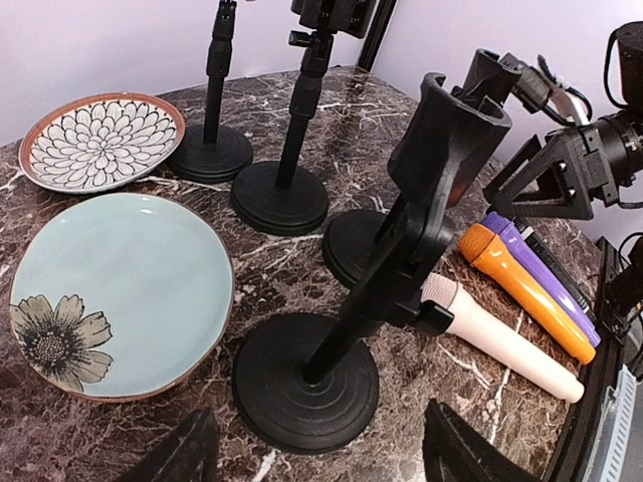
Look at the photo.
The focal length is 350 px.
Operator: how far away is the purple microphone from the gripper's fingertips in x, y and z? use cm and camera axes x right, y down, z forward, measuring from the fingertips.
Robot: (31.9, 2.7, 25.1)
